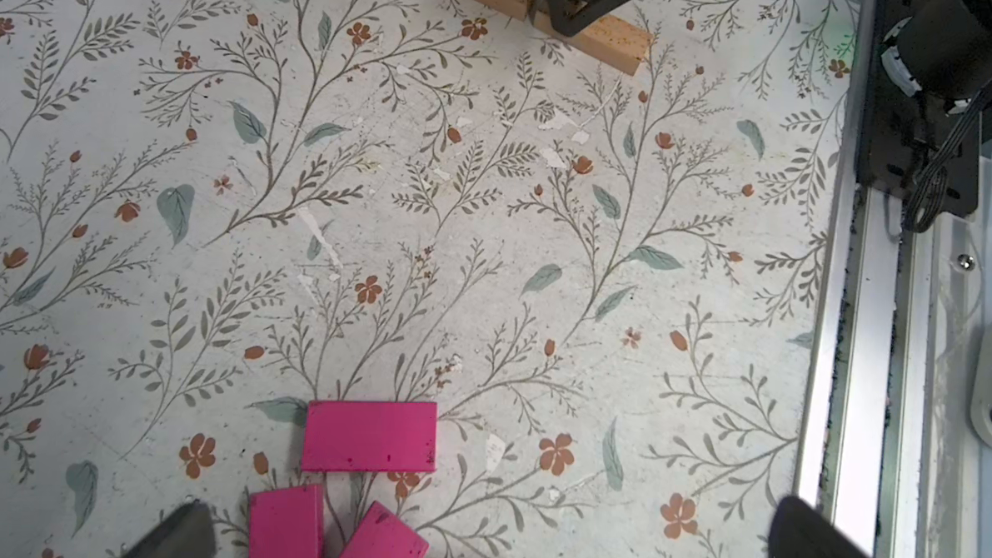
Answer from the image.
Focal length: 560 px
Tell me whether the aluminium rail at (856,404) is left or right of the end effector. Right
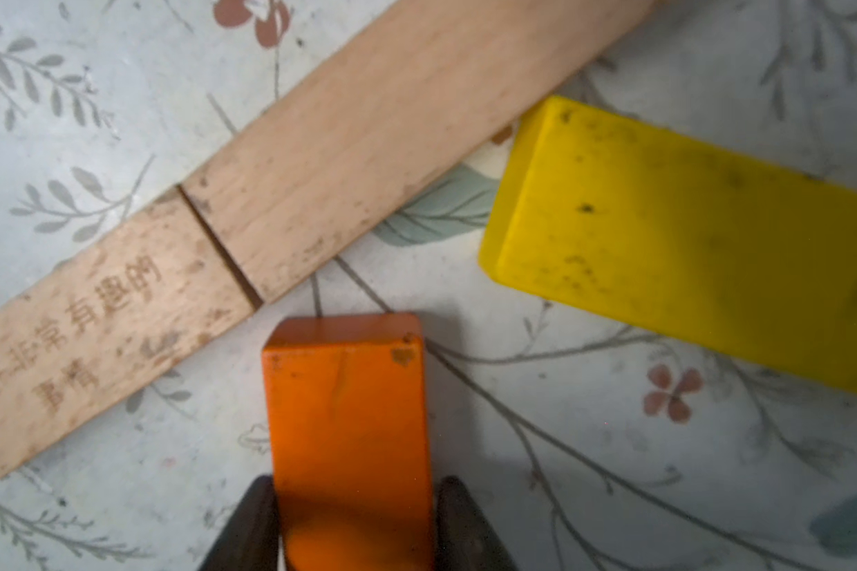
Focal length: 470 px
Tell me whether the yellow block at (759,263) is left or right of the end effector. Right
